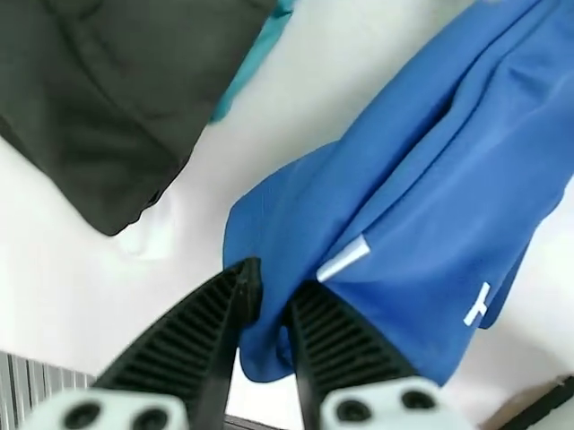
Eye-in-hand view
camera depth of the spot at <273, 80>: 21 cm
the spot at <348, 26> to the spot at <192, 97> straight line: 8 cm
estimated 3D distance, the spot at <273, 80> to the spot at <245, 176>: 5 cm
camera range to the spot at <336, 95>: 21 cm
the spot at <192, 97> depth: 19 cm
3D dist the spot at <144, 84> to the spot at <372, 394>: 16 cm
depth to the spot at <348, 26>: 20 cm
